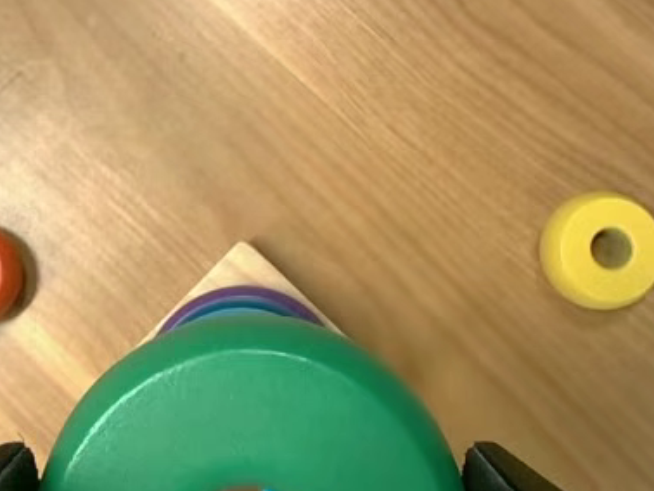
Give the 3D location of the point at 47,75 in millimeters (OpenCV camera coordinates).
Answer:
(-123, -75, 282)

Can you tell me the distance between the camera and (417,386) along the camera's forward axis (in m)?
0.294

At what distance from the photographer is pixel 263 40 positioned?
293 millimetres

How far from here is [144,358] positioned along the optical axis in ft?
0.274

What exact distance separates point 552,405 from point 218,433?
0.820 ft

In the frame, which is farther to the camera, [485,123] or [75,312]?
[485,123]

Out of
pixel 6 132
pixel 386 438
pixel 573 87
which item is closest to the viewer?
pixel 386 438

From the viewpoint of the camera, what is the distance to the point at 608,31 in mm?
309

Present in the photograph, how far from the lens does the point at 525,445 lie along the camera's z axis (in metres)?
0.298

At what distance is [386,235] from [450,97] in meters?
0.067

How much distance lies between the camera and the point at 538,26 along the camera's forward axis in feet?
1.003

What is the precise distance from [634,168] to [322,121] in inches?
5.39

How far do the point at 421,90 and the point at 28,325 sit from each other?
0.199 m

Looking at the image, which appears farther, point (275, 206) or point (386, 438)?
point (275, 206)

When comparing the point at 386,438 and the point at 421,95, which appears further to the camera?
the point at 421,95

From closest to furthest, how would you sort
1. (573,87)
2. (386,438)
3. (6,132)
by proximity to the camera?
1. (386,438)
2. (6,132)
3. (573,87)

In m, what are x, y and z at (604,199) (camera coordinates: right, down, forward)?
(0.111, -0.019, 0.285)

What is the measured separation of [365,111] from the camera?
0.973 ft

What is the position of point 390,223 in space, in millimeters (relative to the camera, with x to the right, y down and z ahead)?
(26, -9, 296)

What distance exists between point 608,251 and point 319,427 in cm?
24.1

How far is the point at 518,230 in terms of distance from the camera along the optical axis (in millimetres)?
301

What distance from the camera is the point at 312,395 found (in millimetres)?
80
